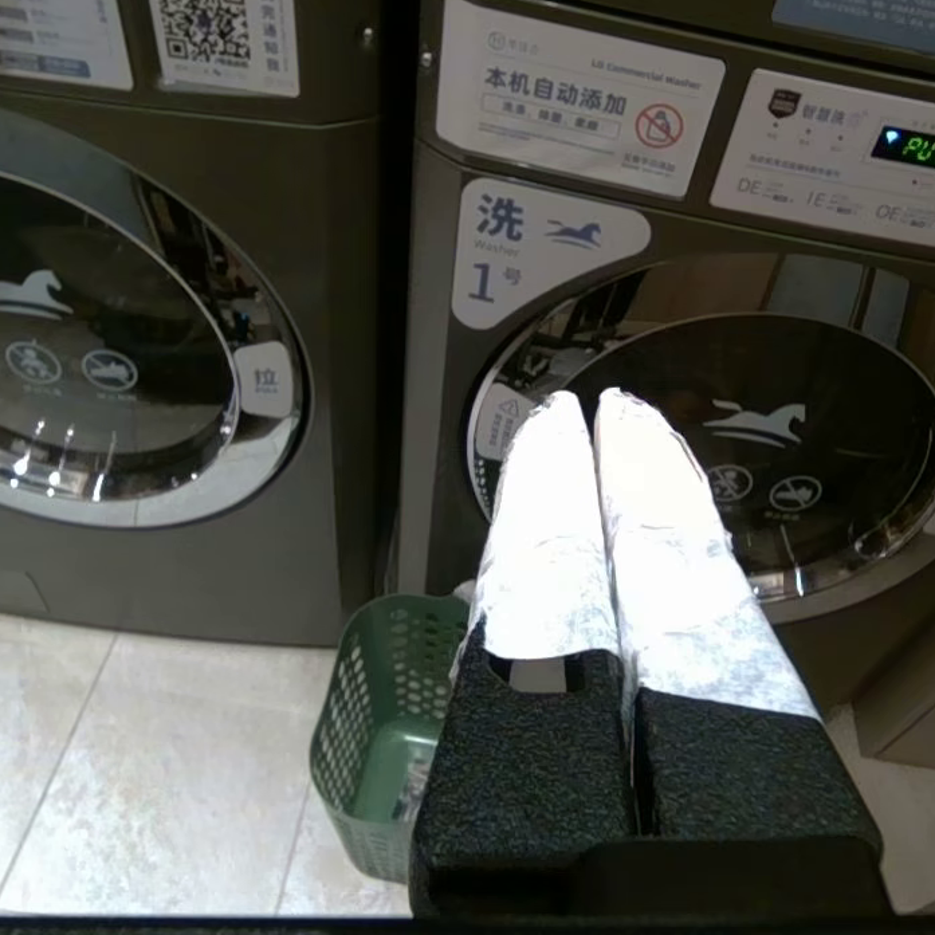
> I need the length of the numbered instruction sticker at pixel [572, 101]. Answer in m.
It's about 0.189m long.
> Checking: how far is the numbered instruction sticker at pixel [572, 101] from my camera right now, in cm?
Roughly 60.8cm.
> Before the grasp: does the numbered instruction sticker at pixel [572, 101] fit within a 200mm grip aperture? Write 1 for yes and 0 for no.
1
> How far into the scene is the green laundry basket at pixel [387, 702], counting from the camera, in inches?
Around 45.2in.
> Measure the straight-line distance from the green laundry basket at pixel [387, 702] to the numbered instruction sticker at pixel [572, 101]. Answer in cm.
Roughly 81.1cm in a straight line.
